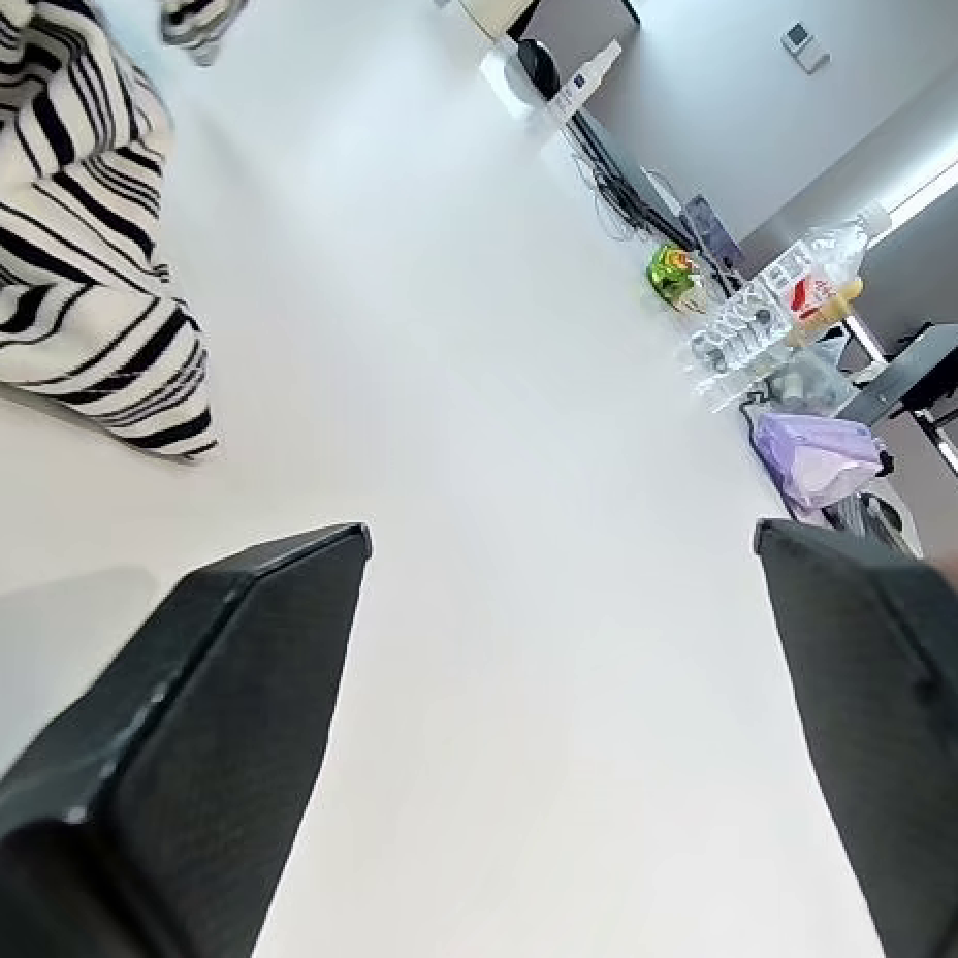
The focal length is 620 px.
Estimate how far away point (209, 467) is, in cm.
14.4
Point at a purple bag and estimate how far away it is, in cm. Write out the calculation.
Pixel: (824, 457)
Opposite edges: (764, 458), (879, 470)
Apparent size = sqrt((879 - 764)^2 + (470 - 458)^2) = 116 px
Real size ≈ 12.1 cm
Depth = focal length * real size / apparent size = 620 * 12.1 / 116 = 64.7 cm
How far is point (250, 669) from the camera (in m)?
0.068
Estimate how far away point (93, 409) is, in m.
0.128
